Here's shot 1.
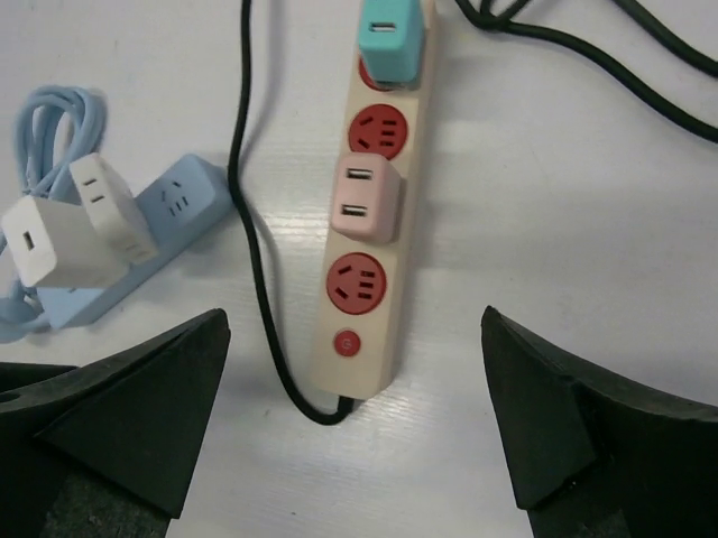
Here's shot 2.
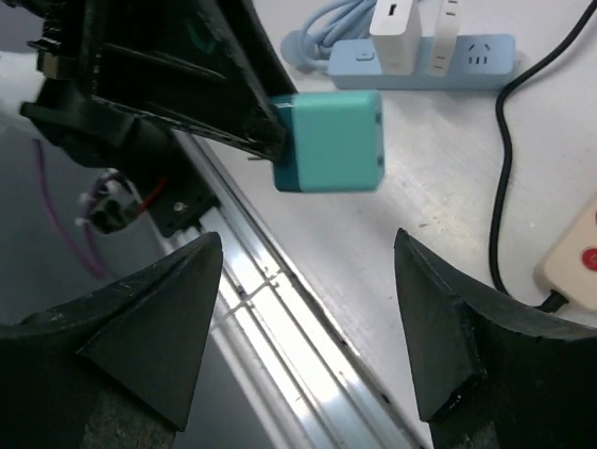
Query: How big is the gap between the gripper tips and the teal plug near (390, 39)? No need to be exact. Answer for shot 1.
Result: 145 mm
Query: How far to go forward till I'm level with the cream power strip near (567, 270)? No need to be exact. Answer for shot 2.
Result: 60 mm
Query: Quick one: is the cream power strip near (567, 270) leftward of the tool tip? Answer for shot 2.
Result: no
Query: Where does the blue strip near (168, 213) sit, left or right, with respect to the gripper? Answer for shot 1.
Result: left
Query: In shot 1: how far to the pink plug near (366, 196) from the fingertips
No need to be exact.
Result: 93 mm
